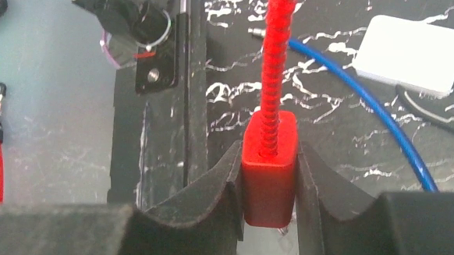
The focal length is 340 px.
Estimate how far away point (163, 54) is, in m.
0.505
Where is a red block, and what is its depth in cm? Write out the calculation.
Location: (267, 171)
Edges: (242, 167), (294, 170)
Span in the image = sqrt((294 - 242)**2 + (170 - 167)**2) = 52 px
Actual span ~ 1.7 cm
Distance = focal length * actual span / span in the image = 340 * 1.7 / 52 = 11.1 cm
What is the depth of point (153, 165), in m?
0.455
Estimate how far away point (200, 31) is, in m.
0.503
